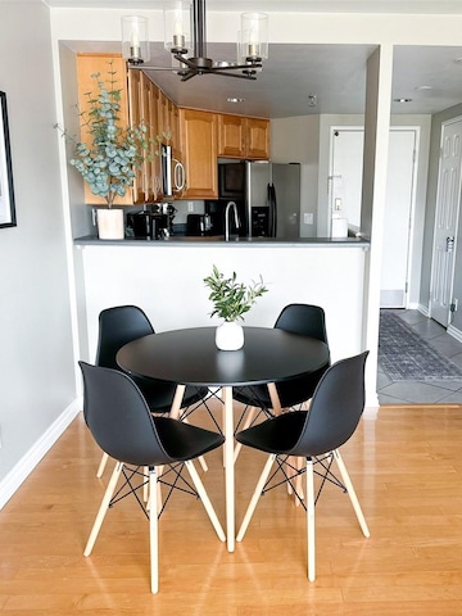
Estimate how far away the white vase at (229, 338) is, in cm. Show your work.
Opposite edges: (229, 321), (229, 351)
Real span ≈ 13.5 cm
Apparent span = 351 - 321 = 30 px
Focal length ≈ 530 px
Distance from the camera = focal length × real span / apparent span = 530 × 13.5 / 30 = 238.5 cm
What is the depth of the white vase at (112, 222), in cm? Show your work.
Opposite edges: (110, 208), (110, 240)
Real span ≈ 20.9 cm
Apparent span = 240 - 208 = 32 px
Distance from the camera = focal length × real span / apparent span = 530 × 20.9 / 32 = 346.2 cm
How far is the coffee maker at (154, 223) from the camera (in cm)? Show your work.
Opposite edges: (126, 215), (175, 215)
Real span ≈ 35.3 cm
Apparent span = 175 - 126 = 49 px
Distance from the camera = focal length × real span / apparent span = 530 × 35.3 / 49 = 381.8 cm
